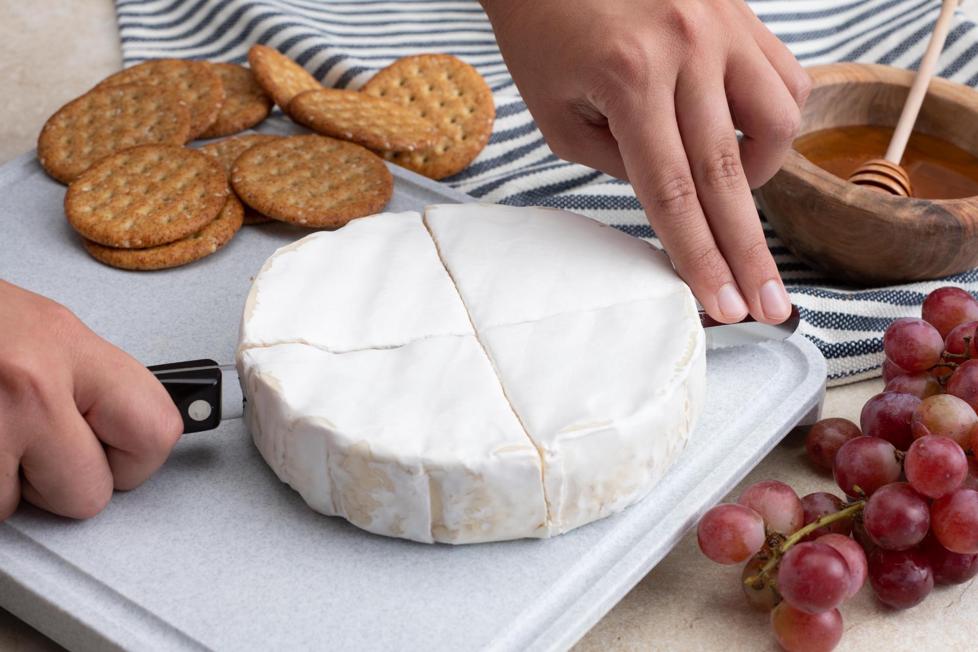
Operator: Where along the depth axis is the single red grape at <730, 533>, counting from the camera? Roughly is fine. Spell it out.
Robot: sixteen inches
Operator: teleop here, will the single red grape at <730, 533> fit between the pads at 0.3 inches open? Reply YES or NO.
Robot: NO
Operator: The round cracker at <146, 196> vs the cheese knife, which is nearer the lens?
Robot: the cheese knife
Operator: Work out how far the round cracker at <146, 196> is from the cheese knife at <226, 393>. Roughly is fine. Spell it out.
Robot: five inches
